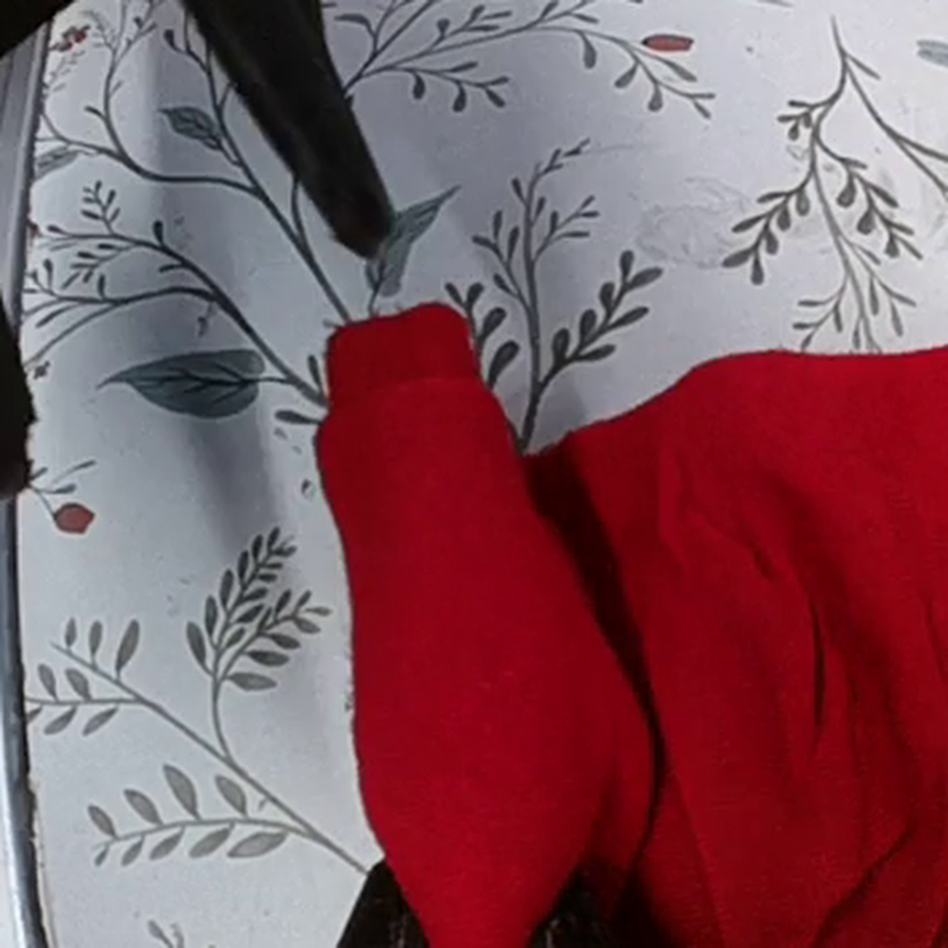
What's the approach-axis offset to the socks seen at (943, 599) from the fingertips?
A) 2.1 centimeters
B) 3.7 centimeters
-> A
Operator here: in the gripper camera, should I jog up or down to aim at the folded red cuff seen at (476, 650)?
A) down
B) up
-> B
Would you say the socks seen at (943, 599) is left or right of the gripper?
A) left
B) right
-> B
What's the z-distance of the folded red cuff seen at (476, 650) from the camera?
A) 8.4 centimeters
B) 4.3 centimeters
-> A
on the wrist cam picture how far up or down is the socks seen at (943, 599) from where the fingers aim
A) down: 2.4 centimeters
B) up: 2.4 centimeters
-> B
